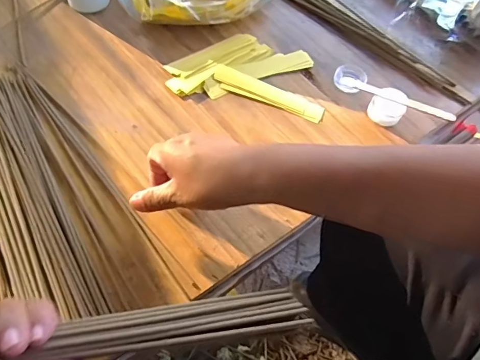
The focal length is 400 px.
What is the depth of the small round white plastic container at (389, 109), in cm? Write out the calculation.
Opposite edges: (367, 108), (407, 108)
Physical size ~ 4.5 cm
Size in pixels = 407 - 367 = 40 px
Depth = focal length * physical size / size in pixels = 400 * 4.5 / 40 = 45.0 cm
